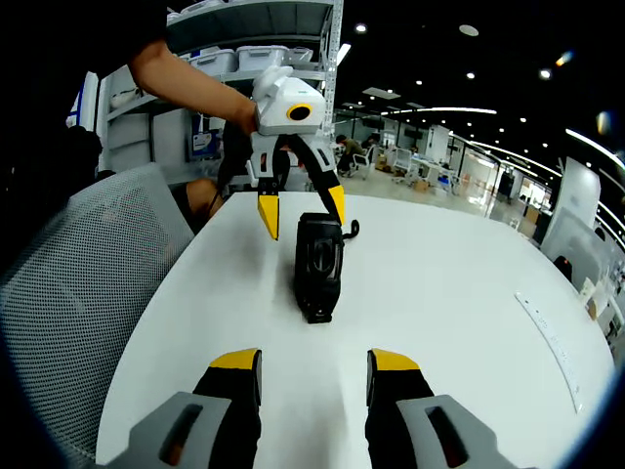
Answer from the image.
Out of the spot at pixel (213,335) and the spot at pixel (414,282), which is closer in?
spot at pixel (213,335)
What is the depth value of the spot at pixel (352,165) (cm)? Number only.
353.0
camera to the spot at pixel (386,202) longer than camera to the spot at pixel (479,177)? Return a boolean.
False
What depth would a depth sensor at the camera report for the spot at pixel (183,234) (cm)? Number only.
30.8
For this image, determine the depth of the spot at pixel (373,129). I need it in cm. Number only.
460.1
